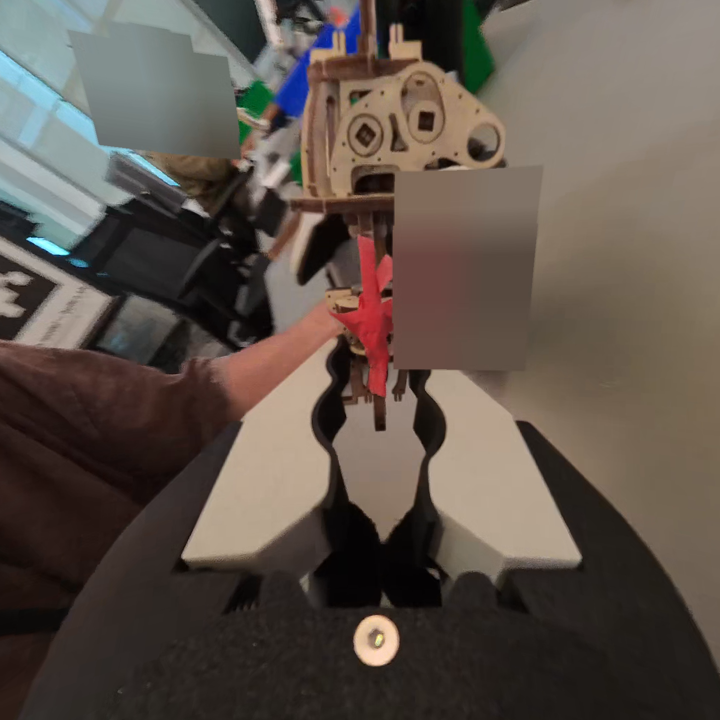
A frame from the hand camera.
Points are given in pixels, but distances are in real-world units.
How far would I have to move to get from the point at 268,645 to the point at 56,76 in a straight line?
About 5.821 m.
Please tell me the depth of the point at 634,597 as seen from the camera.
About 0.053 m from the camera.
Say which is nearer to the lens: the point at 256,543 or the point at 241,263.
Going with the point at 256,543.
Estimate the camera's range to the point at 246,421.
I'd estimate 0.095 m.
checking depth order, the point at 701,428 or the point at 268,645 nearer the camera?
The closer one is the point at 268,645.
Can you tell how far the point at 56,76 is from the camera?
Around 4.154 m.
